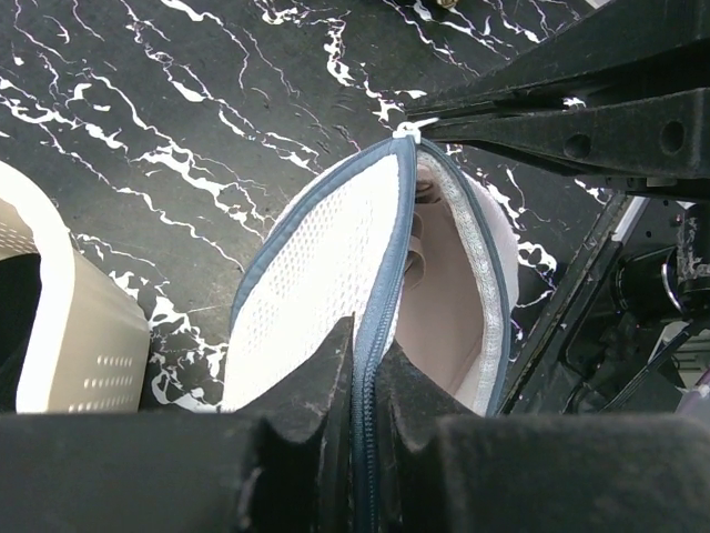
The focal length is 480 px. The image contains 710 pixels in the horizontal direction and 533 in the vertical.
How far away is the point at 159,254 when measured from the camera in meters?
0.35

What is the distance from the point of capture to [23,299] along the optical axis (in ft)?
0.79

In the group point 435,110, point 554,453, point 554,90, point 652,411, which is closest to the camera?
point 554,453

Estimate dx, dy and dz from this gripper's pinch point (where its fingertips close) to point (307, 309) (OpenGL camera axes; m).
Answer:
(-0.020, 0.005, -0.025)

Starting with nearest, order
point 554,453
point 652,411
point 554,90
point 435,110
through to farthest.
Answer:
point 554,453, point 554,90, point 435,110, point 652,411

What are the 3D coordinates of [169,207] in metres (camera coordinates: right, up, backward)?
(-0.138, 0.044, -0.360)

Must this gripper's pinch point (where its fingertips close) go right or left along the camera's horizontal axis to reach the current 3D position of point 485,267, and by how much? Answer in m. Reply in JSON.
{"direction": "right", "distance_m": 0.054}

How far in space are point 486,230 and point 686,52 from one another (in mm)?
100

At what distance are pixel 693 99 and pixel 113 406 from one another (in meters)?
0.28

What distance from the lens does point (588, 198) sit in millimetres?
433

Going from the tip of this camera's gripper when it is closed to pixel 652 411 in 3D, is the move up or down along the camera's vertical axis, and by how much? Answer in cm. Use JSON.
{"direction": "down", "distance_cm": 10.4}

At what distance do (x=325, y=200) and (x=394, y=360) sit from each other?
0.350 ft

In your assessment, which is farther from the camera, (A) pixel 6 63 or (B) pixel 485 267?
(A) pixel 6 63

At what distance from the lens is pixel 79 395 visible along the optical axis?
19.4 centimetres

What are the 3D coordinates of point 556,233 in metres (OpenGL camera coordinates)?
(0.178, 0.029, -0.419)

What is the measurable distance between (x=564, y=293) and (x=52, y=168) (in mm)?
414

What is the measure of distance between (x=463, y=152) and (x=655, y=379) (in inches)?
10.17

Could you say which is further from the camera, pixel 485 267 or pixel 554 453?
pixel 485 267

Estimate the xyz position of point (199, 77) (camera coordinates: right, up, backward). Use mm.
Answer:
(-124, 151, -386)

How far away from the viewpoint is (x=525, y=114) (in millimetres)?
169

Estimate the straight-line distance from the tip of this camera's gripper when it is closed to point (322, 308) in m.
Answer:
0.02

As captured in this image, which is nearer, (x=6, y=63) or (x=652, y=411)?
(x=6, y=63)

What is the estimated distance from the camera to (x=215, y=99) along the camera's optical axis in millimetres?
385

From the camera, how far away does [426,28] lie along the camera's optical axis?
17.25 inches

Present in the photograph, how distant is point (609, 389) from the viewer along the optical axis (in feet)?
1.29

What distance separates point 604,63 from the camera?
0.14 metres

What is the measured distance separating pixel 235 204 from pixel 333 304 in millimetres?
232
